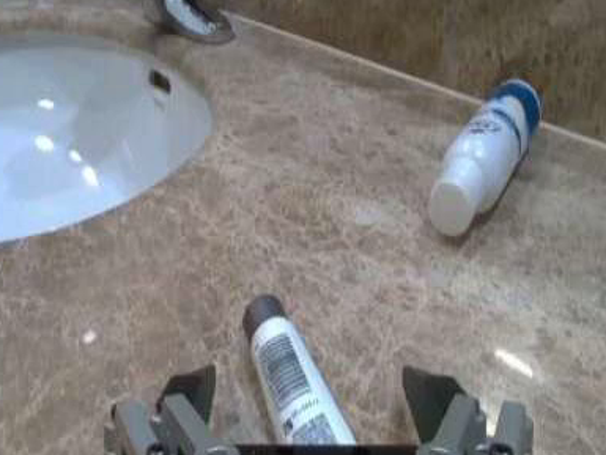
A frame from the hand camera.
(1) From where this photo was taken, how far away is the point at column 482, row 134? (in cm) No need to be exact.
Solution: about 32 cm
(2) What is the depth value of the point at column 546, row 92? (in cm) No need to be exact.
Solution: about 42 cm
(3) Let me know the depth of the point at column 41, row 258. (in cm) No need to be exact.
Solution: about 29 cm
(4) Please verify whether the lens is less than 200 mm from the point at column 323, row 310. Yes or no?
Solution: no
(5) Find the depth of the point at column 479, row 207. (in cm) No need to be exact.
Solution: about 30 cm
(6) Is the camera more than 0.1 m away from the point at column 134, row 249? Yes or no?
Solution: yes
